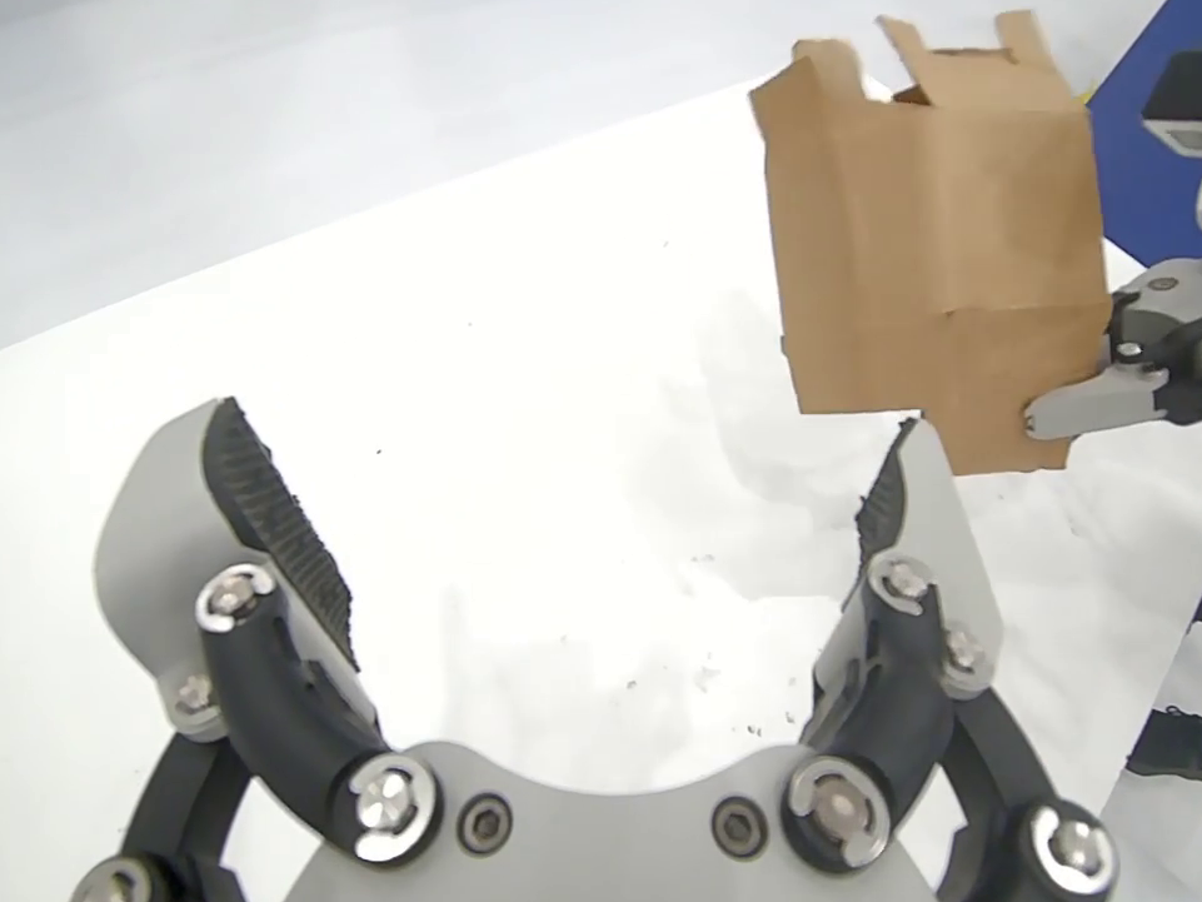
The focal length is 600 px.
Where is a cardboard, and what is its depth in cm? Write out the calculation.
Pixel: (933, 222)
Edges: (776, 268), (1102, 225)
Size in the image = √((1102 − 776)² + (268 − 225)²) = 329 px
Actual size ≈ 13.0 cm
Depth = focal length × actual size ÷ size in the image = 600 × 13.0 ÷ 329 = 23.7 cm
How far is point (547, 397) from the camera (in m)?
0.388
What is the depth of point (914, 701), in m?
0.072
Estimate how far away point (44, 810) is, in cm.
23.0
